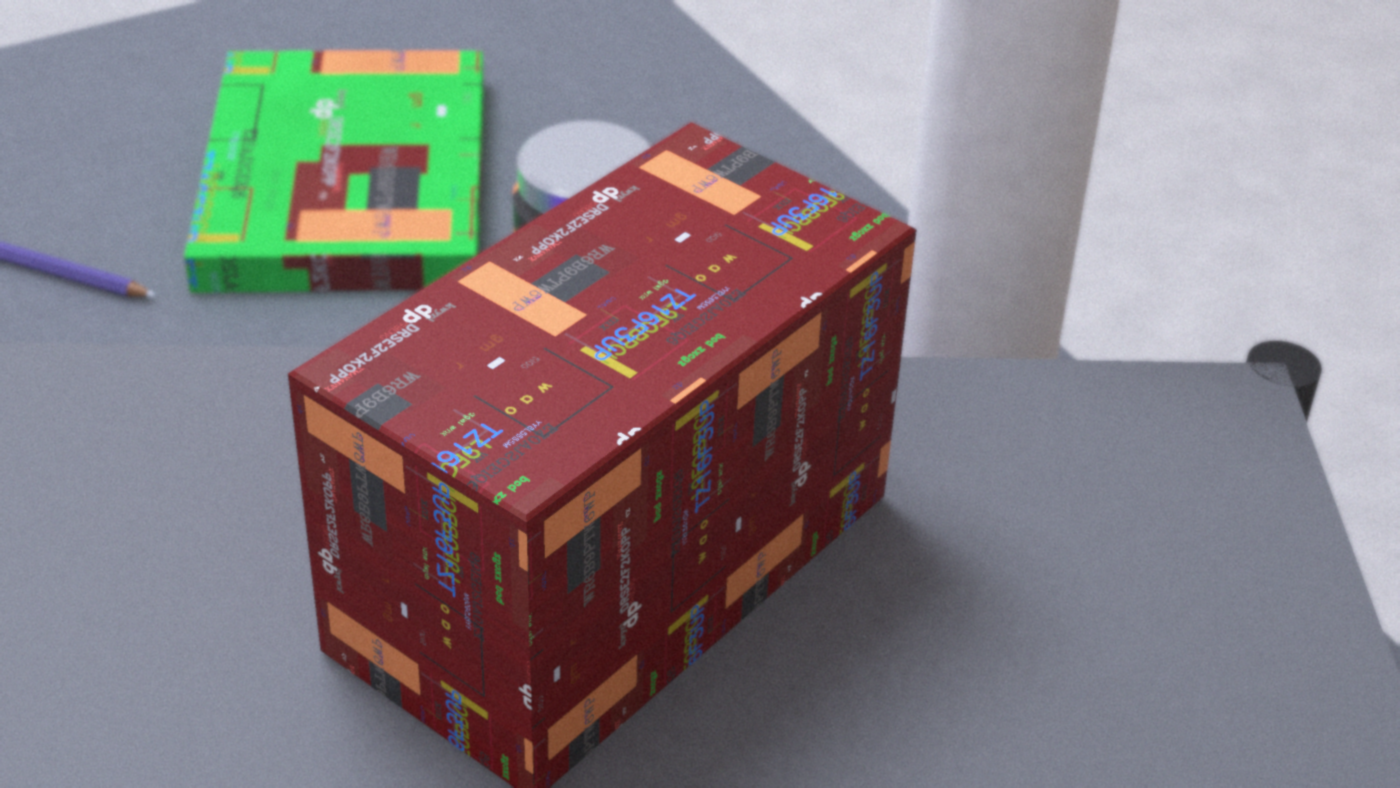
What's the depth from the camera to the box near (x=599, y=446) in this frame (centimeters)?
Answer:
38.4 cm, roughly.
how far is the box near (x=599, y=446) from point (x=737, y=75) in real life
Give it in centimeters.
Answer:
About 80.1 cm.
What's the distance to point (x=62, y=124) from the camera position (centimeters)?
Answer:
110.1 cm from the camera.
